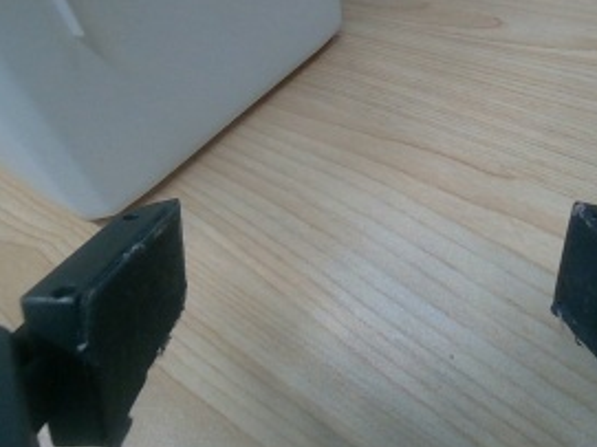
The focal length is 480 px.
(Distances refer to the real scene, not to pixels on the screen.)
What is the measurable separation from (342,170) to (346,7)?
12.8cm

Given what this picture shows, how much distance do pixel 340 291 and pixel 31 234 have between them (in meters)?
0.12

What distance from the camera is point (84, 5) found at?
0.437ft

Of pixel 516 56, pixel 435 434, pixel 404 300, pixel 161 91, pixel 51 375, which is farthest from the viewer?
pixel 516 56

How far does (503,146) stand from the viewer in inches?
6.77

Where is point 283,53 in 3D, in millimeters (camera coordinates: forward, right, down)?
(207, -6, -74)

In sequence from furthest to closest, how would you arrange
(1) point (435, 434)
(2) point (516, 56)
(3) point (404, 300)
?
(2) point (516, 56) > (3) point (404, 300) > (1) point (435, 434)

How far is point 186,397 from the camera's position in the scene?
13.4 centimetres

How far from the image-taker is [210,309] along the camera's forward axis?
0.15m

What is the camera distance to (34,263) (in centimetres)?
17.7

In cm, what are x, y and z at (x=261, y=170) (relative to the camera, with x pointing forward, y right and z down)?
(18.7, -1.4, -2.1)

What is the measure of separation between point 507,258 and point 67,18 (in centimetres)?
14.3

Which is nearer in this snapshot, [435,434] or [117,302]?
[117,302]

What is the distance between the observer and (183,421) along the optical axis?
13.0 cm

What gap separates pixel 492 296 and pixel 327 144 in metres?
0.09

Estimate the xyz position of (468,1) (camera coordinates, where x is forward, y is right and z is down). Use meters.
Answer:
(0.243, 0.090, -0.117)

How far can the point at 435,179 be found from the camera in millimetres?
168

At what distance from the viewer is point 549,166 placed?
6.39 inches

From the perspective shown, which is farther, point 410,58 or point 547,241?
point 410,58

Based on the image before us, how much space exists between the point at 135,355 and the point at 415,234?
0.10 m

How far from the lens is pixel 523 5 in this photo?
23.1 centimetres

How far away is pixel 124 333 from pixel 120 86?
0.10 meters
